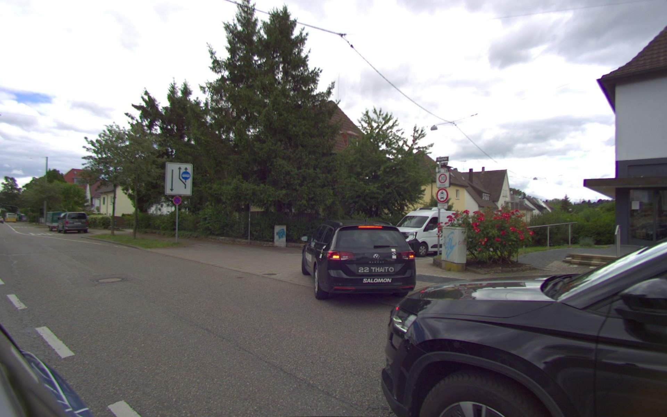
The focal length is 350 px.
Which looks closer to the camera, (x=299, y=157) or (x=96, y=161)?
(x=299, y=157)

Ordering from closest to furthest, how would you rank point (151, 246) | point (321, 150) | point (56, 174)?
1. point (151, 246)
2. point (321, 150)
3. point (56, 174)

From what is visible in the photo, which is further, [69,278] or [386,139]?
[386,139]

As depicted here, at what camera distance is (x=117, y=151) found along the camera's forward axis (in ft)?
80.0

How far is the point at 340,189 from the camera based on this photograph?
19.0m

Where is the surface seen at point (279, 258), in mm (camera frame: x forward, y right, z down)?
(13219, -1855, 1880)

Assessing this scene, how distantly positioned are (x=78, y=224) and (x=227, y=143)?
73.2 ft

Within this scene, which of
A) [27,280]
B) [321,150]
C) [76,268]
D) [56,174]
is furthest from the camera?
[56,174]

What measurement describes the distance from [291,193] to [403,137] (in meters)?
12.3

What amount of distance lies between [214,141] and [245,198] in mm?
3485

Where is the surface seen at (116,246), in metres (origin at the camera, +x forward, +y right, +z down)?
(16.63, -10.14, 1.85)

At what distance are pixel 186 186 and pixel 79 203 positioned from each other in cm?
7108

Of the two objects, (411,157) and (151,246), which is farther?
(411,157)

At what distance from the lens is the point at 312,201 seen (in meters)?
17.6

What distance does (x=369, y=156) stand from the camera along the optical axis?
27227 millimetres

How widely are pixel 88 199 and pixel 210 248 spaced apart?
74.5 meters

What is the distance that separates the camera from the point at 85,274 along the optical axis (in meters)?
8.44

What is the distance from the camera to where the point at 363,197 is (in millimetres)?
24380

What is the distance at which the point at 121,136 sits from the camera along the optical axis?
20.9 meters

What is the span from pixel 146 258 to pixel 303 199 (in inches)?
297

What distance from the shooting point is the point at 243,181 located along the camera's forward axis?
61.7 feet

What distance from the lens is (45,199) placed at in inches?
1968

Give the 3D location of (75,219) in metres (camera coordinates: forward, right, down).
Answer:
(32.46, -23.68, 1.11)
